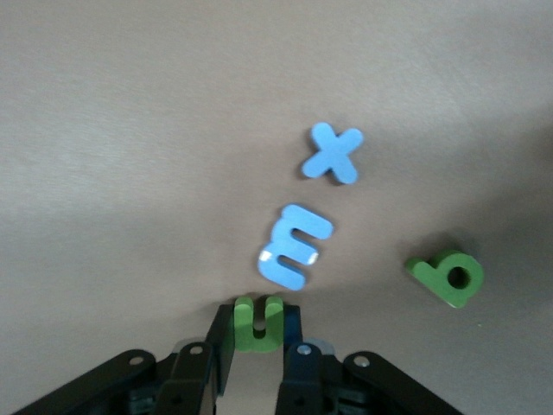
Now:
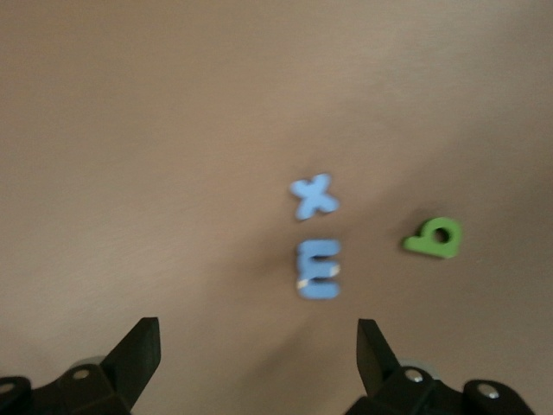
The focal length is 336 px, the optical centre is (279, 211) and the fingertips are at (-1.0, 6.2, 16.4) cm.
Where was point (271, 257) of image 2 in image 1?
[246, 205]
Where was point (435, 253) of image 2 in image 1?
[440, 294]
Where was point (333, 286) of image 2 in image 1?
[299, 277]
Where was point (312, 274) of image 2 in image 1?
[282, 250]
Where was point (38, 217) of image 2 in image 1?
out of view
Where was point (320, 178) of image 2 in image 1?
[351, 136]
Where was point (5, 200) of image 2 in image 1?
out of view
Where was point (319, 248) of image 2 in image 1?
[306, 222]
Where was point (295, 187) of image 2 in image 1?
[317, 131]
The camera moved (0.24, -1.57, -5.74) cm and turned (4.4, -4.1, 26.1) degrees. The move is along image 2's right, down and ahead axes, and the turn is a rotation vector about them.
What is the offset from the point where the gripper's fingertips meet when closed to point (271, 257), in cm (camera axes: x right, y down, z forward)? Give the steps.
Match in image 1: (246, 205)
Lens distortion: small
Without the rotation = (246, 205) rotated by (-4.4, 4.1, -26.1) degrees = (276, 240)
Parallax in y = 240 − 257 = -17 px
Pixels from centre = 240 − 211 = 29 px
Depth = (focal length × move down − pixels from centre × move ahead) ÷ parallax = (336 × (-1.57) − 29 × (-5.74)) ÷ (-17) = (-527.52 − (-166.46)) ÷ (-17) = -361.06 ÷ (-17) = 21.2 cm
Right of the camera = (x − centre x) × depth ÷ focal length = (271 − 279) × 21.2 ÷ 336 = -0.5 cm
Down from the camera = (y − centre y) × depth ÷ focal length = (257 − 211) × 21.2 ÷ 336 = 2.9 cm
From the fingertips = (right, down, depth) − fingertips = (-0.5, 2.9, 21.2) − (-1.0, 6.2, 16.4) = (0.5, -3.3, 4.8) cm
Is that point where the fingertips would close? no
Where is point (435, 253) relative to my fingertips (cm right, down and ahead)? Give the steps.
Match in image 1: (440, 294)
Lens distortion: small
Without the rotation = (440, 294) rotated by (-4.4, 4.1, -26.1) degrees = (500, 235)
Parallax in x = 500 − 435 = 65 px
Pixels from centre = 500 − 279 = 221 px
Depth = (focal length × move right − pixels from centre × move ahead) ÷ parallax = (336 × 0.24 − 221 × (-5.74)) ÷ 65 = (80.64 − (-1268.54)) ÷ 65 = 1349.18 ÷ 65 = 20.8 cm
Right of the camera ≈ 9.8 cm
Down from the camera ≈ 2.7 cm
From the fingertips = (right, down, depth) − fingertips = (9.8, 2.7, 20.8) − (-1.0, 6.2, 16.4) = (10.8, -3.5, 4.4) cm
Is that point where the fingertips would close? no
